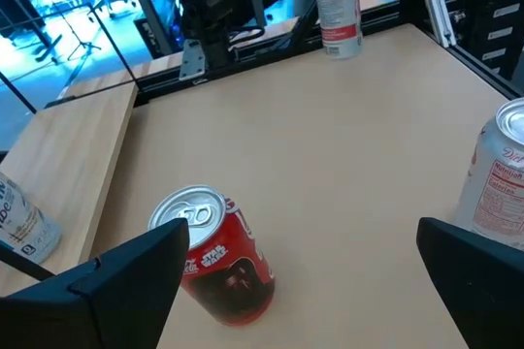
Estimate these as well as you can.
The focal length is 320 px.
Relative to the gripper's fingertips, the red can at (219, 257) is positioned 1.8 inches left, 2.5 inches down and 3.1 inches forward.
